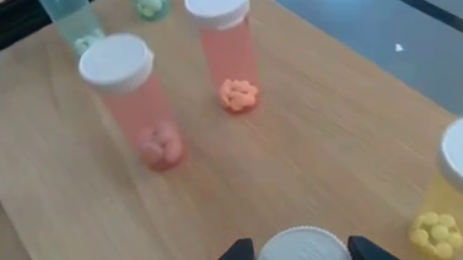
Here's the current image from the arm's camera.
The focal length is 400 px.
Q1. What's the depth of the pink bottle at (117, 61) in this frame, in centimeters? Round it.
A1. 15cm.

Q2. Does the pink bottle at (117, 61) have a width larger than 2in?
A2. No.

